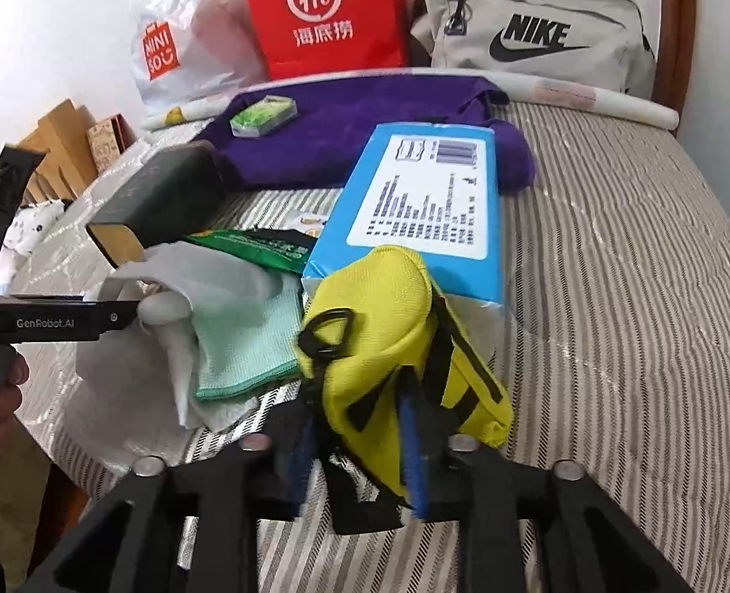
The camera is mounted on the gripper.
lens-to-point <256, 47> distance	47.9 centimetres
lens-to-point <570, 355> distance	17.3 centimetres
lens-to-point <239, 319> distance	20.2 centimetres
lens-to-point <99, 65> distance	57.6 centimetres
